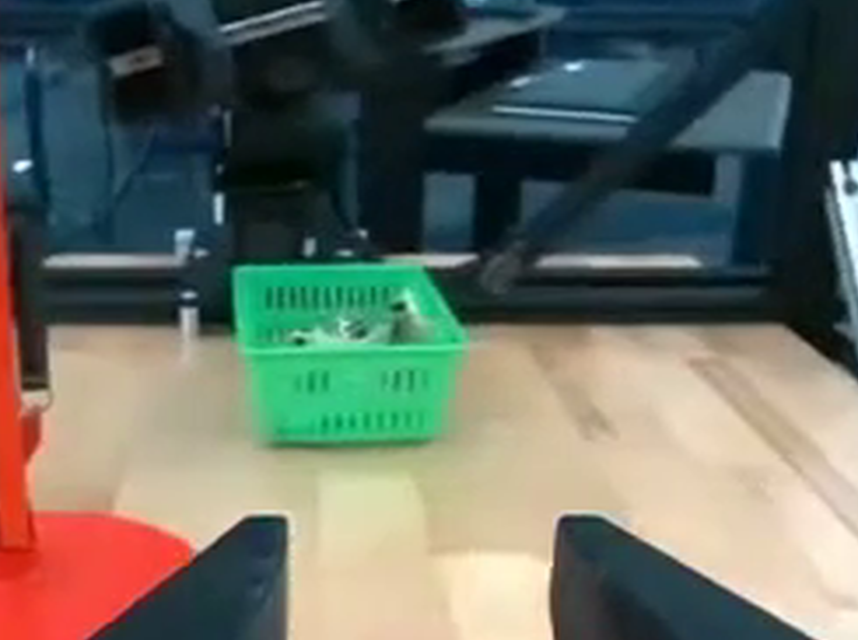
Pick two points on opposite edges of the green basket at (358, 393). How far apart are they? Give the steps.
Real size ~ 11.2 cm
Edge pixels: (239, 353), (464, 353)
Size in pixels = 464 - 239 = 225 px
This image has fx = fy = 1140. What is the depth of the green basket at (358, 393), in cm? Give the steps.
Depth = focal length * real size / size in pixels = 1140 * 11.2 / 225 = 56.7 cm
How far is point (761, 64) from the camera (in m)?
0.741
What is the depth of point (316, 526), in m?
0.514
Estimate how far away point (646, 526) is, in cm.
51.4
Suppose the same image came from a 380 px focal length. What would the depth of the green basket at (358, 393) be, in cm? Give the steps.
Depth = focal length * real size / size in pixels = 380 * 11.2 / 225 = 18.9 cm
